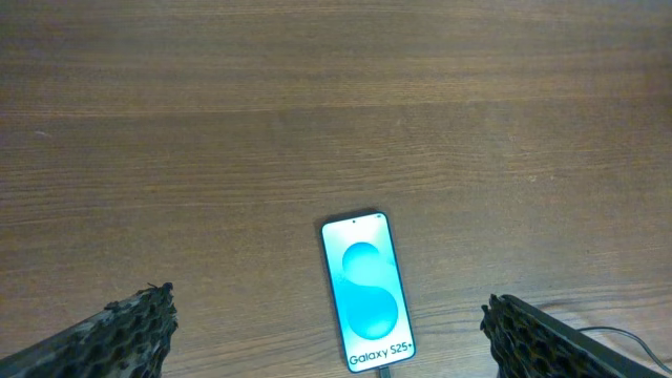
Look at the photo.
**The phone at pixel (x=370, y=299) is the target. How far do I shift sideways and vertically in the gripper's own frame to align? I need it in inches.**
right by 1.4 in and down by 7.6 in

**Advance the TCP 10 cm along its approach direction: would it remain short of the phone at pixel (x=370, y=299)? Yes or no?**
yes

